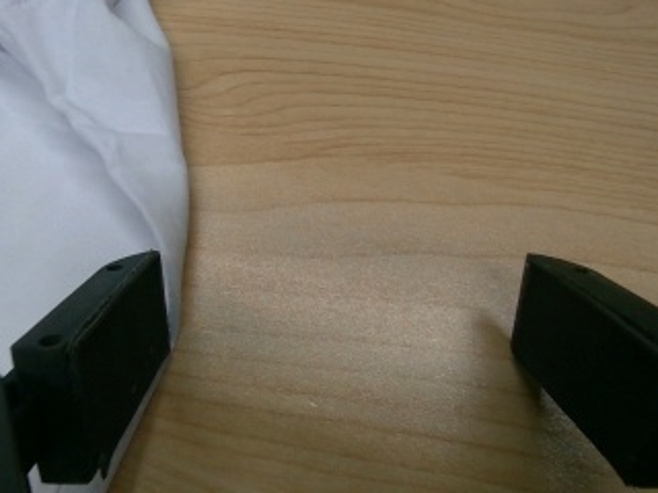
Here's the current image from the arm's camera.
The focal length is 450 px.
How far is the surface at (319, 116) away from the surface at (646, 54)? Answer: The distance is about 11.4 cm.
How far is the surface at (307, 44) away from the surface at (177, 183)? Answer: The distance is about 7.5 cm.
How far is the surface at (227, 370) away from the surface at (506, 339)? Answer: The distance is about 6.4 cm.
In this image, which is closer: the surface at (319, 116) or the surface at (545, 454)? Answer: Looks like the surface at (545, 454).
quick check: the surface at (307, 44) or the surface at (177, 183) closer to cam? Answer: It's the surface at (177, 183).
